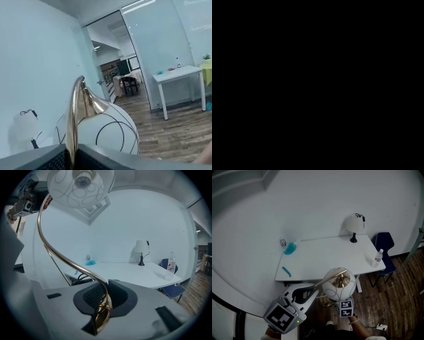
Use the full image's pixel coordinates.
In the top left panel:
(1) what's the gap in depth from the spot at pixel (66, 67) to the spot at pixel (83, 39)
In feet, please.
Solution: 2.9 feet
(2) Check whether the spot at pixel (128, 55) lies at a greater depth than the spot at pixel (91, 66).
Solution: yes
(3) Of the two, the spot at pixel (52, 14) and the spot at pixel (182, 79), which one is farther back?
Solution: the spot at pixel (182, 79)
(4) Tell me how far into the scene the spot at pixel (52, 112) sits, measured from the camera. In feet, please.
Solution: 4.0 feet
